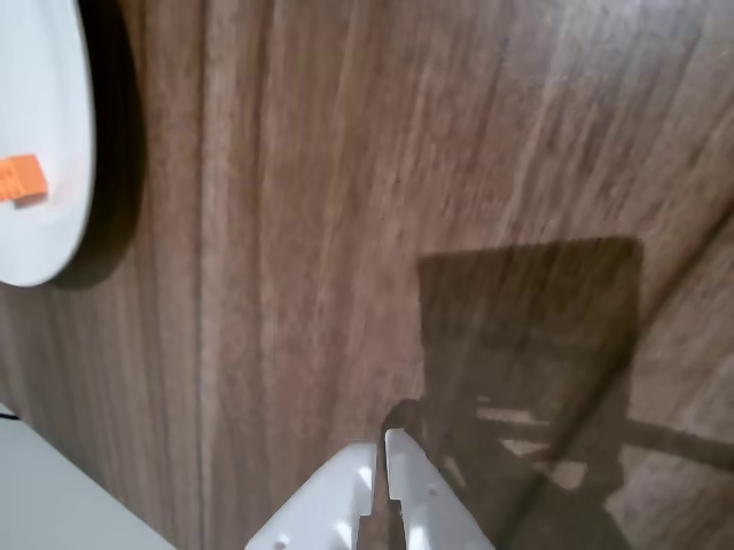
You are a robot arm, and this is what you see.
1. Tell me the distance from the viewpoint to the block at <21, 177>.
180 mm
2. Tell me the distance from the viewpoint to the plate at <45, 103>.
172 mm
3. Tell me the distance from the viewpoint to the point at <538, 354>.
109 mm
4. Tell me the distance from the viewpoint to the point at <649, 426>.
100 mm
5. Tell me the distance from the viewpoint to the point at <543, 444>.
116 mm
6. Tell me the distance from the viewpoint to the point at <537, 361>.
110 mm
